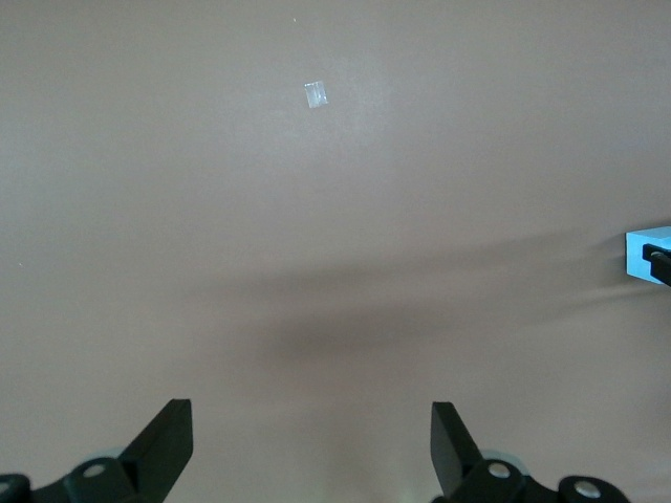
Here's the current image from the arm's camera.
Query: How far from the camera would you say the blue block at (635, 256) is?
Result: 540 mm
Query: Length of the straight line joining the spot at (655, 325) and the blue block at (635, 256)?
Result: 118 mm
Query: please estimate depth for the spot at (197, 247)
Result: 553 mm
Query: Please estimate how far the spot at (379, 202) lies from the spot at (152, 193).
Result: 302 mm
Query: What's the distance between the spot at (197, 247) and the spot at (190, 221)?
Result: 37 mm
